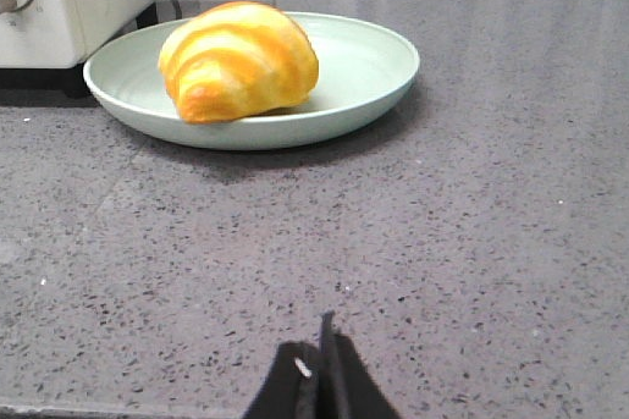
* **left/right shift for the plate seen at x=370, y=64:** Right: 38 mm.
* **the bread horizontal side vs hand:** Left.
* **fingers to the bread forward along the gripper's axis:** 187 mm.
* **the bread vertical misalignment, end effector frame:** Up: 43 mm.
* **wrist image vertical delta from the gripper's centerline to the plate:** Up: 29 mm.
